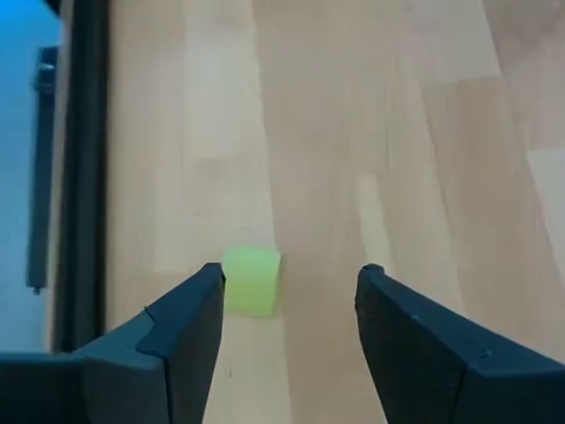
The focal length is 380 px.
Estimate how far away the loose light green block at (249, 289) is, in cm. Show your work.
Physical size ≈ 4.0 cm
Edges: (248, 317), (252, 245)
Size in the image = √((252 − 248)² + (317 − 245)²) = 72 px
Distance from the camera = focal length × physical size ÷ size in the image = 380 × 4.0 ÷ 72 = 21.1 cm
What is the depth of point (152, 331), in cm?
6.6
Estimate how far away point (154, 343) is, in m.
0.062
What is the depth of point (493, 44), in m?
0.228
